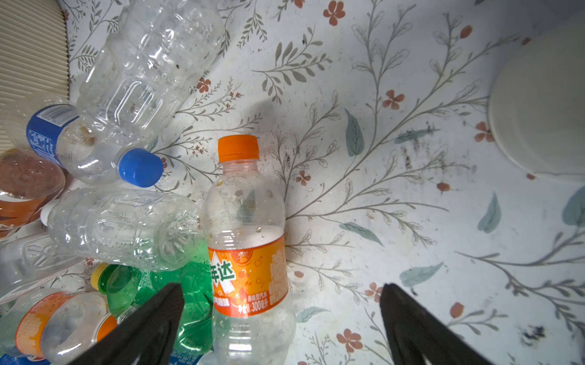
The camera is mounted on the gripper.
* **the orange-label bottle at (248,272) distance along gripper axis:** 3.1 cm
* **the orange-label bottle at (248,272) offset from gripper (L/R):** left 2.0 cm
* **TCP lateral offset to the green bottle at (129,285):** left 14.8 cm
